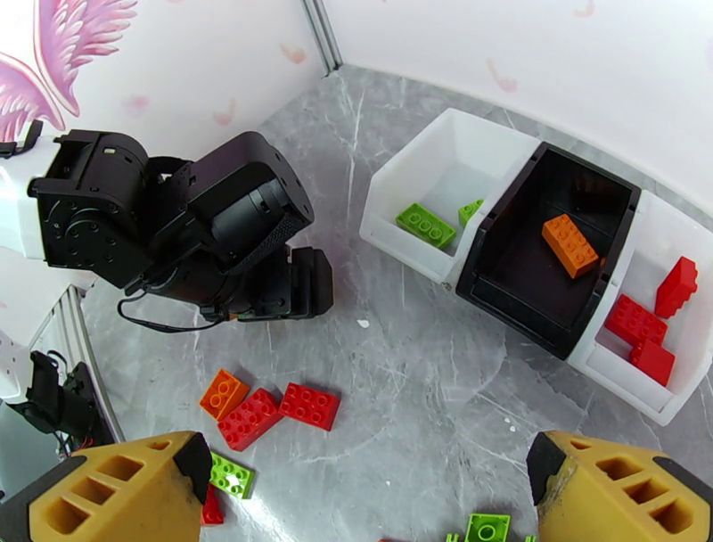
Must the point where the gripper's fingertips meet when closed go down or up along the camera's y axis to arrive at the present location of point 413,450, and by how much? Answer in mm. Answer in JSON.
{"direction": "down", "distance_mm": 103}

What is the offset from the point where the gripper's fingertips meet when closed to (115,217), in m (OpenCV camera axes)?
(-0.130, -0.078, 0.066)

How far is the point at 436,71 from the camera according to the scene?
579 mm

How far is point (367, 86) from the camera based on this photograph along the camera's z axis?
0.621m

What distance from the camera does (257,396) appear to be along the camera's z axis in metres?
0.332

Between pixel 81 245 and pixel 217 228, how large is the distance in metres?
0.083

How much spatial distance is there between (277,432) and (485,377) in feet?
0.659

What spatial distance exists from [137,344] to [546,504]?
50.5cm

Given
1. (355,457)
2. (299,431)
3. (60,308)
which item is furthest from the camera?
(60,308)

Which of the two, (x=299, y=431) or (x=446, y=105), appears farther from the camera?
(x=446, y=105)

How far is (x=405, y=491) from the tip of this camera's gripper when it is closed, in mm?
231

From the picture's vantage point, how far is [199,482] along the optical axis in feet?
0.270

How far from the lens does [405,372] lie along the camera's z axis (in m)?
0.334

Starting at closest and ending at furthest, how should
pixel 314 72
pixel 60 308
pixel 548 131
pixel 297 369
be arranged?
pixel 297 369 → pixel 548 131 → pixel 60 308 → pixel 314 72

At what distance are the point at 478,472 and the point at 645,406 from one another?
0.156 meters

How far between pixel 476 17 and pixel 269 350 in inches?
20.95

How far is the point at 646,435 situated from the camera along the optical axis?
0.769ft

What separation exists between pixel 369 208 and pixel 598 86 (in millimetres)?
359

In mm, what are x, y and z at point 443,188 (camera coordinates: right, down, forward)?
(94, -103, 438)

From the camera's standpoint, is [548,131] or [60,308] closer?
[548,131]

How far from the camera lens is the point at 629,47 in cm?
29.1

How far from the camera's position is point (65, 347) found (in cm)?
46.7

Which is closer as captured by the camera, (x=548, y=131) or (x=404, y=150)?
(x=404, y=150)

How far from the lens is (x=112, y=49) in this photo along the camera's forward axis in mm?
414

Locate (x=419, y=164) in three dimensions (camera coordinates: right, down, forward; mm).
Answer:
(59, -120, 397)

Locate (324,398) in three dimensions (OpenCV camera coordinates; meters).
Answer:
(-0.036, 0.110, 0.315)

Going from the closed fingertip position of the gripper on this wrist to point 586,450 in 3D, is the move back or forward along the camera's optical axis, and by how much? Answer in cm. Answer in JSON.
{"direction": "back", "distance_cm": 1.9}
